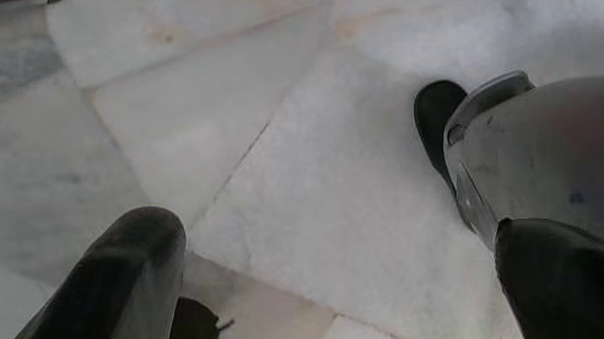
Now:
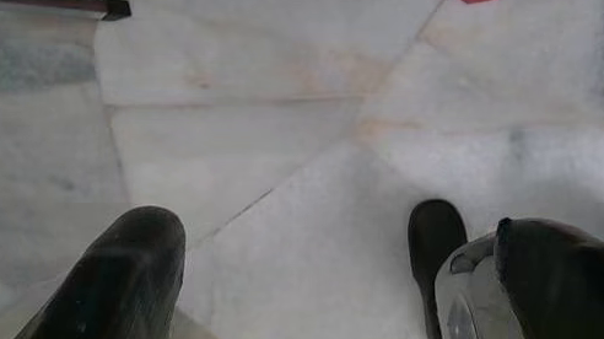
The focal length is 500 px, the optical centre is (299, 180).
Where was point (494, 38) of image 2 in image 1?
out of view
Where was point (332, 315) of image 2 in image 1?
[363, 227]
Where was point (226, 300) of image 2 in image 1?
[258, 242]
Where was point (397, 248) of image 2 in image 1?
[409, 144]
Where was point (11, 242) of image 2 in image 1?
[44, 247]
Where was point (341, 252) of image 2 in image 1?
[355, 164]
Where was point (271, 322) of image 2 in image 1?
[307, 251]
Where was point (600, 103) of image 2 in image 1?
out of view
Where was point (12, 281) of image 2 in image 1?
[58, 282]
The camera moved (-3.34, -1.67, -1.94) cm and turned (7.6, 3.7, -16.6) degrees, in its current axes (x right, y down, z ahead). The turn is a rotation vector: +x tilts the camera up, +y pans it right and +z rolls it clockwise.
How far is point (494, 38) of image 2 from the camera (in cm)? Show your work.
In image 1: out of view, so can't triangulate
Depth by eye ≈ 61.3 cm
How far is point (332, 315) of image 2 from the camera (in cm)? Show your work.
In image 1: (363, 227)
Lens distortion: small
Corrected for the turn = (363, 227) rotated by (-7.6, -3.7, 16.6) degrees = (306, 306)
Shift in x = 306 − 332 = -26 px
Pixels from centre = 306 − 299 = 7 px
Depth = (focal length × move right − pixels from centre × move ahead) / shift = (500 × (-3.34) − 7 × (-1.94)) / (-26) = (-1670 − (-13.58)) / (-26) = -1656.42 / (-26) = 63.7 cm
